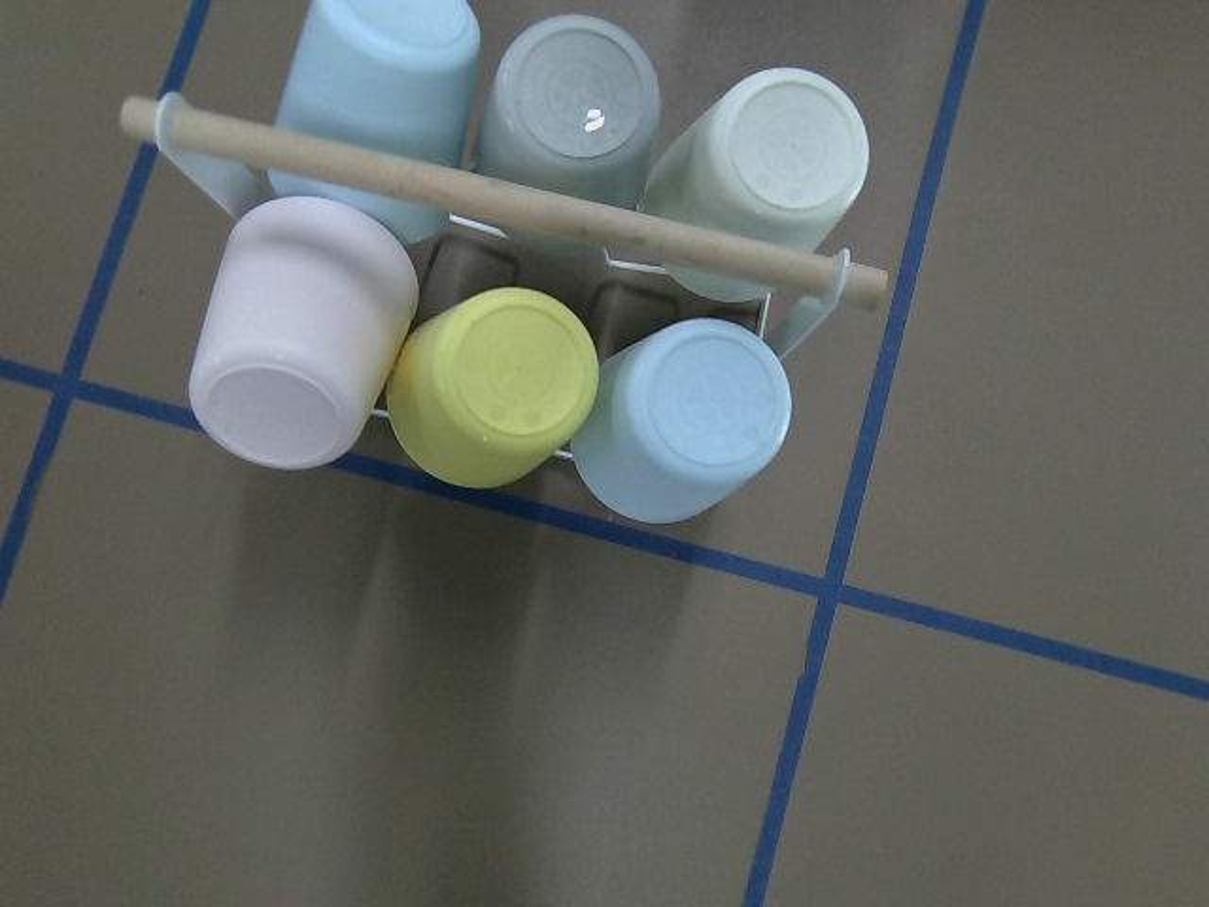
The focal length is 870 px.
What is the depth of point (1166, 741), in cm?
43.9
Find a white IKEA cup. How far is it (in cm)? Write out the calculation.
Location: (312, 301)
Opposite edges: (258, 463), (344, 205)
Span in pixels = √((344 - 258)² + (463 - 205)²) = 272 px
Physical span ≈ 9.9 cm
Distance from the camera = focal length · physical span / span in pixels = 870 · 9.9 / 272 = 31.7 cm
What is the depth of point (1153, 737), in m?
0.439
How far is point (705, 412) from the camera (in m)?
0.288
